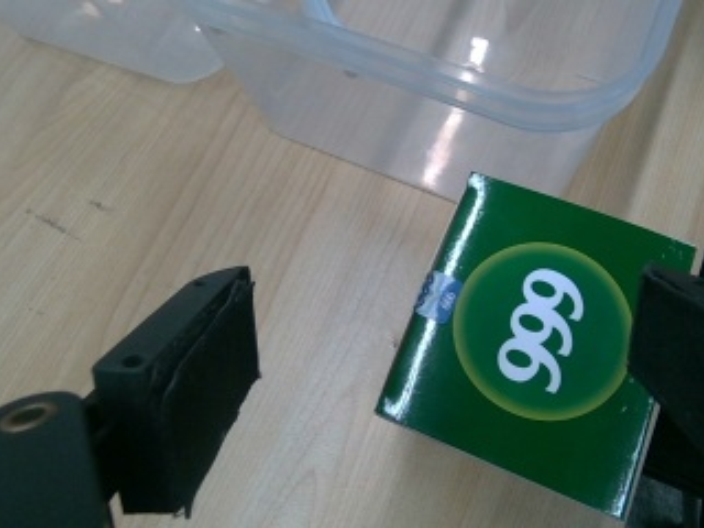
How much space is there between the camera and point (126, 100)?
29.4 cm

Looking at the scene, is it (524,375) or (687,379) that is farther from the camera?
(524,375)

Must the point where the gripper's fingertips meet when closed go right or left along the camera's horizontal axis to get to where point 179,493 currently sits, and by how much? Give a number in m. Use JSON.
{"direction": "left", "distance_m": 0.044}

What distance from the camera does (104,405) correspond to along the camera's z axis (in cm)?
6.7

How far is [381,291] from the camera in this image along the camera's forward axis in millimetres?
233

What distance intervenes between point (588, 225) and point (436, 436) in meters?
0.083

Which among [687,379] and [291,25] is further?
[291,25]

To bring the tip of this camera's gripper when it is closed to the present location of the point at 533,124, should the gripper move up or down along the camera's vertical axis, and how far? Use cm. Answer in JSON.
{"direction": "up", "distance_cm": 5.2}

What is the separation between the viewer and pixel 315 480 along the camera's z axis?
215 millimetres

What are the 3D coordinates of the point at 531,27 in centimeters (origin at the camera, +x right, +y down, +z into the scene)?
(10.2, -13.5, 26.3)

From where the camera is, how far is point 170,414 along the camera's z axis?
6.8cm

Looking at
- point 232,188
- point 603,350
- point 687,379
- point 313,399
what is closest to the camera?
point 687,379

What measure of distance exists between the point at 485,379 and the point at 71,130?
0.279m

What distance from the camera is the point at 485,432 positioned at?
13.6cm

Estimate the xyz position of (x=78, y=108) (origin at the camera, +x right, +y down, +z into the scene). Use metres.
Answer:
(-0.162, -0.092, 0.298)

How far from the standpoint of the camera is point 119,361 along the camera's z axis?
68 mm

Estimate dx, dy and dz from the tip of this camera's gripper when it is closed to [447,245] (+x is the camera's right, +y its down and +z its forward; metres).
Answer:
(0.012, -0.014, 0.043)

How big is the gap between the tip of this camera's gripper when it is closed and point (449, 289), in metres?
0.040

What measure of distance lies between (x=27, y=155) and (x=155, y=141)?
78 millimetres

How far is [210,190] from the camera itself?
0.874 feet

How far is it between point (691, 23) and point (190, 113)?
0.286m

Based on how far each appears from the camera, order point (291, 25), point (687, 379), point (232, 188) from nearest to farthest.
point (687, 379) < point (291, 25) < point (232, 188)

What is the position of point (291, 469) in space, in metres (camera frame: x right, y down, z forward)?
(-0.027, 0.093, 0.218)

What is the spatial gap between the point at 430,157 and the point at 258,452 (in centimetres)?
15.4

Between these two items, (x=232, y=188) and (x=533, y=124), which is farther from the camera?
(x=232, y=188)

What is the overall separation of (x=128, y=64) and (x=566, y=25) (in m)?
0.249

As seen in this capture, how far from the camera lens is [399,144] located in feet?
0.682
